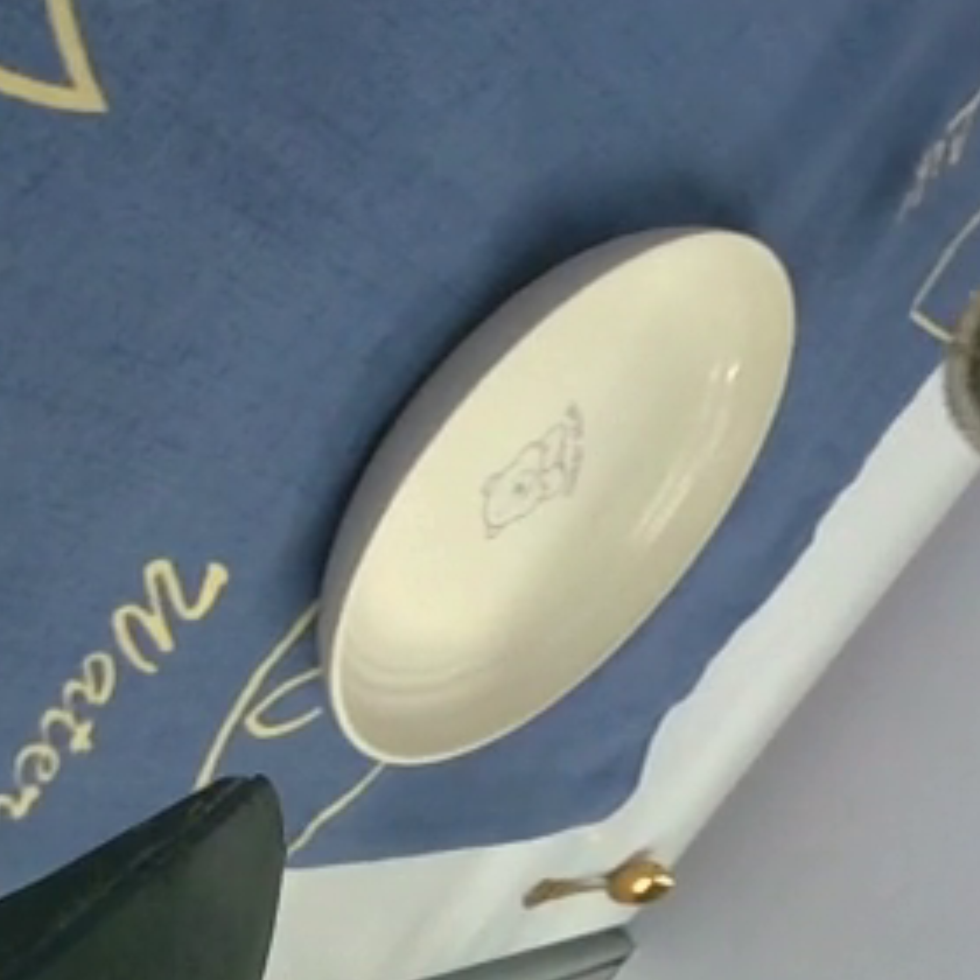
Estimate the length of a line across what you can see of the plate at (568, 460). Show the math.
Actual size: about 19.4 cm
Edge pixels: (339, 727), (759, 242)
Size in the image = sqrt((759 - 339)^2 + (727 - 242)^2) = 642 px
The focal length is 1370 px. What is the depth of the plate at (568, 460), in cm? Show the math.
Depth = focal length * actual size / size in the image = 1370 * 19.4 / 642 = 41.4 cm
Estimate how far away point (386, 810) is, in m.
0.52
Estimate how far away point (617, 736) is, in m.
0.67
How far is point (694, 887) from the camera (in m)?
0.99
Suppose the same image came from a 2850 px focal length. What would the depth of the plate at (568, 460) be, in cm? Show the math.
Depth = focal length * actual size / size in the image = 2850 * 19.4 / 642 = 86.1 cm
